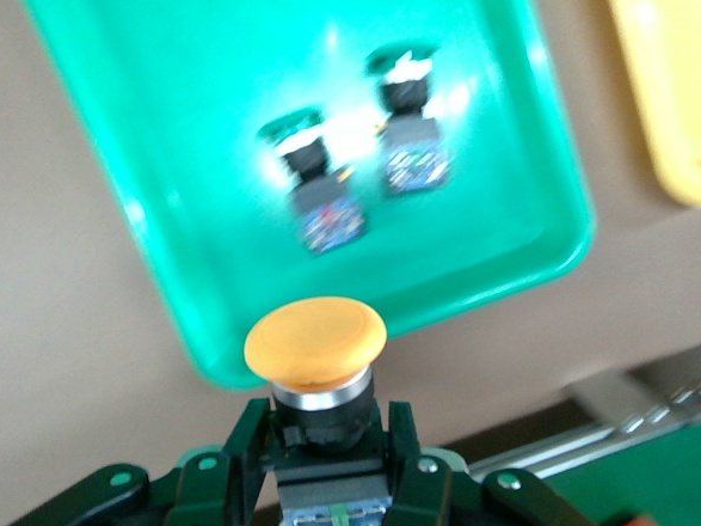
> Give me the depth of the spot at pixel (x=504, y=167).
About 0.282 m.
> How much farther from the viewer is the spot at pixel (x=41, y=310) than the spot at pixel (x=665, y=96)?
About 0.058 m.
> Distance of the spot at pixel (x=241, y=299) from the lens?
About 0.301 m.
